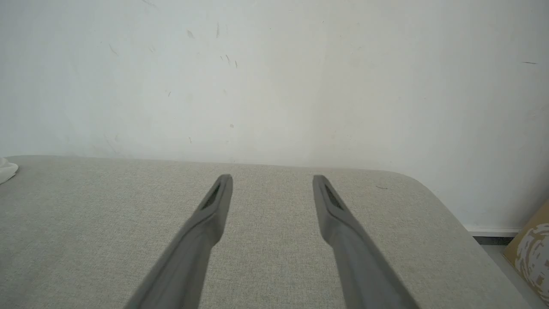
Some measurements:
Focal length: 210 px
between the spot at <449, 276> and the spot at <494, 104> which is further from camera Answer: the spot at <494, 104>
What's the z-distance of the spot at <254, 210> from the camera? Use millimeters. Answer: approximately 328 mm
Which is the far one, the spot at <291, 86> or the spot at <180, 179>? Answer: the spot at <291, 86>
Need depth of the spot at <490, 172> from the camera. Use millimeters. Answer: approximately 547 mm
Depth reading at the spot at <253, 207>? Use millimeters. Answer: approximately 333 mm
